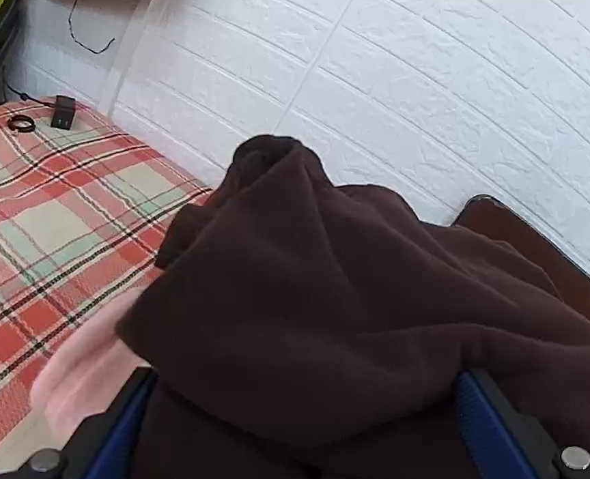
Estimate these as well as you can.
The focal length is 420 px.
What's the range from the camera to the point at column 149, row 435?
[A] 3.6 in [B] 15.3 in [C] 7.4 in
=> A
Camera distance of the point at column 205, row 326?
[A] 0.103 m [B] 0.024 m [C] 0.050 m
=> A
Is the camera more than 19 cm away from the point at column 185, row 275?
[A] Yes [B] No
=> B
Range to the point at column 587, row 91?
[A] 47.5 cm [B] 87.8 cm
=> A
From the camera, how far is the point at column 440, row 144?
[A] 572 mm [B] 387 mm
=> A
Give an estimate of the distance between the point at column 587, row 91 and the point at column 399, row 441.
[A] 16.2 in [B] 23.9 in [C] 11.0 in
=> B
